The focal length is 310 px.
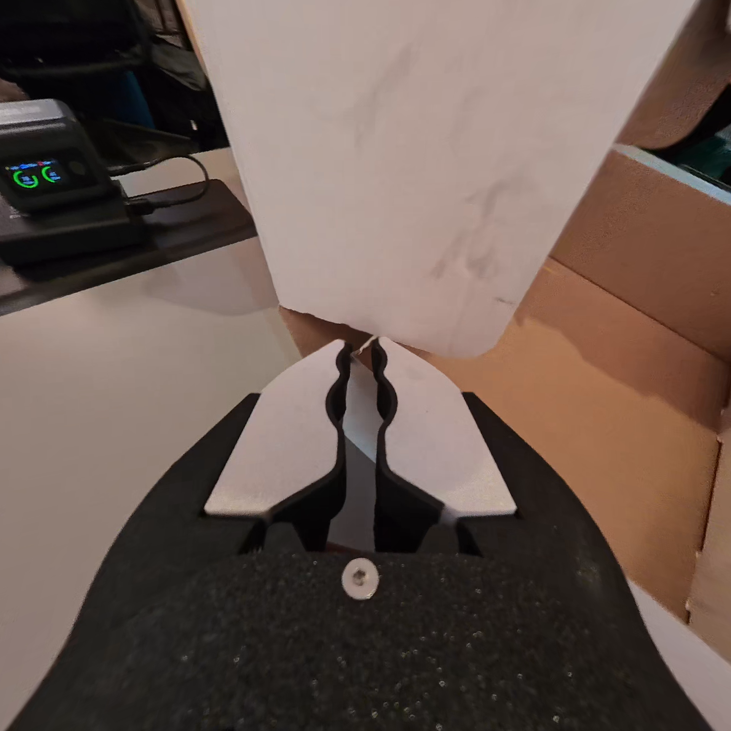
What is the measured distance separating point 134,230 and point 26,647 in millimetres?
293

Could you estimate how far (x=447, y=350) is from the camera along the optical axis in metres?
0.117

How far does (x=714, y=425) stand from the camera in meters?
0.255

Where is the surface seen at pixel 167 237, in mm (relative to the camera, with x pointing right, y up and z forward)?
(-195, 127, 302)

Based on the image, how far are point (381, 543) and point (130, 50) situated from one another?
178.0 centimetres

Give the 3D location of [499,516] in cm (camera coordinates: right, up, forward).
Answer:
(2.7, -3.1, 6.2)

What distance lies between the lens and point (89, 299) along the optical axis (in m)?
0.253

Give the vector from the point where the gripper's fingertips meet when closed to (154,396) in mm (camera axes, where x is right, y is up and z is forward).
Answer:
(-148, -32, 74)

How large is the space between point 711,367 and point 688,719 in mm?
375

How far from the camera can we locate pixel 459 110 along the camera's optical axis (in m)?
0.069

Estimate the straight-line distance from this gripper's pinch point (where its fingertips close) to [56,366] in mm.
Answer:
234

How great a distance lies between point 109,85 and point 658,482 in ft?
7.682

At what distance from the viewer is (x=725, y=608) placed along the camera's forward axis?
173 millimetres

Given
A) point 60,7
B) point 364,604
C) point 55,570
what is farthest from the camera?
point 60,7

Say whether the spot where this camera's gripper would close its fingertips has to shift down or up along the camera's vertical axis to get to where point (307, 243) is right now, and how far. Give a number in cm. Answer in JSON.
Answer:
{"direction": "up", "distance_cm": 3.5}

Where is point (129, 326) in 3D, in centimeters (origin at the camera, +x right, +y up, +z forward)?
(-18.8, 3.1, 24.4)

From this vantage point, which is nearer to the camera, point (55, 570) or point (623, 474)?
point (55, 570)

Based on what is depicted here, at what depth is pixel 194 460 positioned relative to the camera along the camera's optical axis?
0.073m

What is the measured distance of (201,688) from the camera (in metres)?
0.039

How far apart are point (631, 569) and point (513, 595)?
0.726 feet

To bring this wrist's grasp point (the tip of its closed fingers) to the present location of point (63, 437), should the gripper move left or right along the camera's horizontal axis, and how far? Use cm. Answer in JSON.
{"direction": "left", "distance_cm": 19.2}

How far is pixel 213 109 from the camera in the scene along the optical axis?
160.2 centimetres

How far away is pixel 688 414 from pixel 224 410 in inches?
14.73

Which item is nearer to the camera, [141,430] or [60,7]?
[141,430]

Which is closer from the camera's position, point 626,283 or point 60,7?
point 626,283

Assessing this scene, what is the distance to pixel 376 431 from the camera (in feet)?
0.481

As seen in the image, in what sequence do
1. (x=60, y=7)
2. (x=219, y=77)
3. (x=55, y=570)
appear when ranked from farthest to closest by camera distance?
(x=60, y=7) → (x=55, y=570) → (x=219, y=77)
